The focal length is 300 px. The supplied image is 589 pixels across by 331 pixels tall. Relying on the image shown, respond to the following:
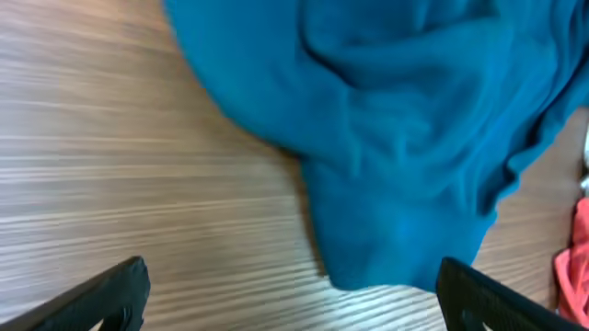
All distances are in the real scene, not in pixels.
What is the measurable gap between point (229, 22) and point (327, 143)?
0.303 ft

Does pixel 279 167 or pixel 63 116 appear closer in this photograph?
pixel 63 116

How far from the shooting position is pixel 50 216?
134mm

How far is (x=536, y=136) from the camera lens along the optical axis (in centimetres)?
34.0

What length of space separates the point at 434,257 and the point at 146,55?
264 mm

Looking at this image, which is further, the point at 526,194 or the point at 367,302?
the point at 526,194

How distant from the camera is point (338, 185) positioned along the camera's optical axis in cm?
20.6

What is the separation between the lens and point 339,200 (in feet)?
0.682

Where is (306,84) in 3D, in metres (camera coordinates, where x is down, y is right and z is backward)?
(-0.053, 0.007, -0.191)

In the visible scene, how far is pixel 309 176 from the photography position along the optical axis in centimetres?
19.8

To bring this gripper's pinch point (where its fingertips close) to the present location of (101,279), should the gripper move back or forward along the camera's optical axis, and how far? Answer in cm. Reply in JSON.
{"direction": "back", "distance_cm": 2.0}

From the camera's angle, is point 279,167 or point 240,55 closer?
point 240,55

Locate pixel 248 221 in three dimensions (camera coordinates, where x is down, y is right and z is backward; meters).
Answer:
(0.033, -0.028, -0.182)

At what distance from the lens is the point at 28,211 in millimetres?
130

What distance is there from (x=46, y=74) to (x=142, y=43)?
0.141 ft

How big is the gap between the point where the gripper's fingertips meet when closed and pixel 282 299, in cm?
11.7

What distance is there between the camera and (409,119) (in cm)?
22.8

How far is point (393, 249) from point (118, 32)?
226mm

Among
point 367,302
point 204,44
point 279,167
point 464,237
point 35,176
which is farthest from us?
point 464,237

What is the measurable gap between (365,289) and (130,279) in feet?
0.637

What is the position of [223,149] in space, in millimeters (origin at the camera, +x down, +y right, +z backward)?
(-10, -41, -172)

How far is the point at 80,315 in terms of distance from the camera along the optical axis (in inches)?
2.61

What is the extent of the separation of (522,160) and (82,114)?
0.397 metres

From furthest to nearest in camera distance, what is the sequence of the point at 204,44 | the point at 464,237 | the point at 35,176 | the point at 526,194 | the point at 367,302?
the point at 526,194, the point at 464,237, the point at 367,302, the point at 204,44, the point at 35,176

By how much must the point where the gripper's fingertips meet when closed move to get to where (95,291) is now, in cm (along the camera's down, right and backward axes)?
(-0.4, -4.7, 2.4)

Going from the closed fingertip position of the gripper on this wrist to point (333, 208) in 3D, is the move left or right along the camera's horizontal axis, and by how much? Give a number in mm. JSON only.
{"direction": "right", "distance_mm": 27}

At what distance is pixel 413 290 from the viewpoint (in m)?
0.265
